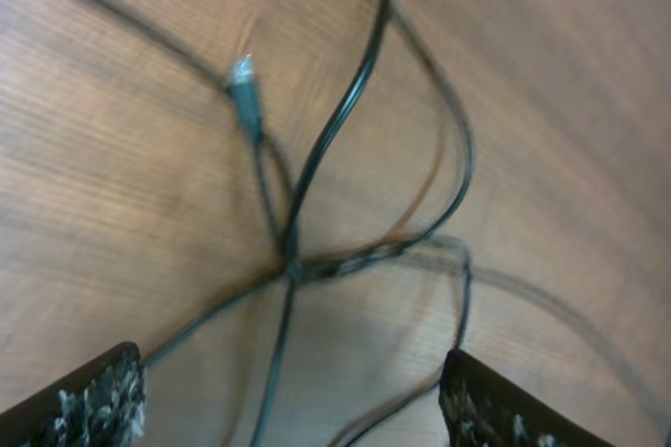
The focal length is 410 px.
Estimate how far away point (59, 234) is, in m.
0.13
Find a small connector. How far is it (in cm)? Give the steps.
Location: (242, 87)
Endpoints: (238, 59), (252, 143)
Size in pixels = √((252 - 238)² + (143 - 59)²) = 85 px
Physical size ≈ 3.3 cm
Distance = focal length · physical size / size in pixels = 410 · 3.3 / 85 = 15.9 cm
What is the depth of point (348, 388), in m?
0.21
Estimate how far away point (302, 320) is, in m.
0.19
